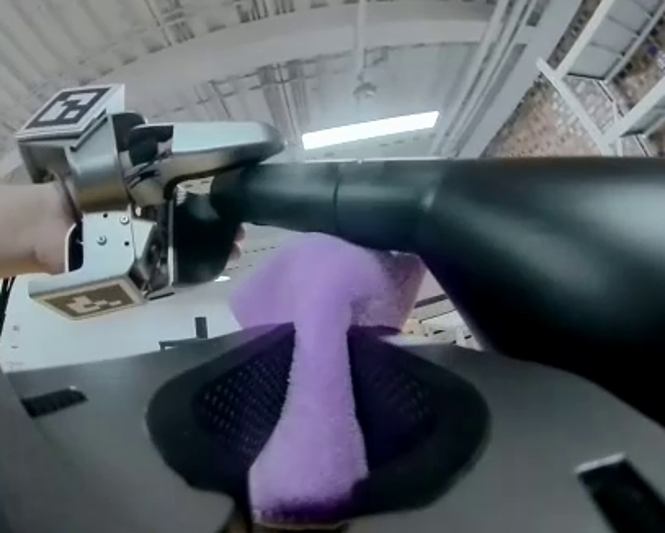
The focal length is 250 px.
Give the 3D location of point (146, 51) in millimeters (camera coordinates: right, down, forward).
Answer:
(-1370, -1463, 1033)

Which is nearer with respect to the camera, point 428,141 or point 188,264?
point 188,264

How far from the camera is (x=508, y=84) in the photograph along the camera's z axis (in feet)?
4.987

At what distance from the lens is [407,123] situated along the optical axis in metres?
1.654

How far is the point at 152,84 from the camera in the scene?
109.2 cm

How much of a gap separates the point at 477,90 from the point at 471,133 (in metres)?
0.759

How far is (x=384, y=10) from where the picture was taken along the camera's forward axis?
1.028 m

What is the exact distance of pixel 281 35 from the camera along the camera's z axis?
1032 millimetres

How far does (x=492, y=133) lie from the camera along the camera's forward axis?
197.5 centimetres

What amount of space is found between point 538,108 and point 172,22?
2.867 m

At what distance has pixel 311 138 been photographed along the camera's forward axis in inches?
65.14

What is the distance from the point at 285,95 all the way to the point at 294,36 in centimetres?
78.3

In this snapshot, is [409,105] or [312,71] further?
[409,105]

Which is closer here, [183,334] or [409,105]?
[409,105]

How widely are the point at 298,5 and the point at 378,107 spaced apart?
131.0 cm

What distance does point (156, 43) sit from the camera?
1005 mm

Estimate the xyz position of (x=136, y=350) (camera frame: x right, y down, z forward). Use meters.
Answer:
(-3.141, 1.547, 3.394)
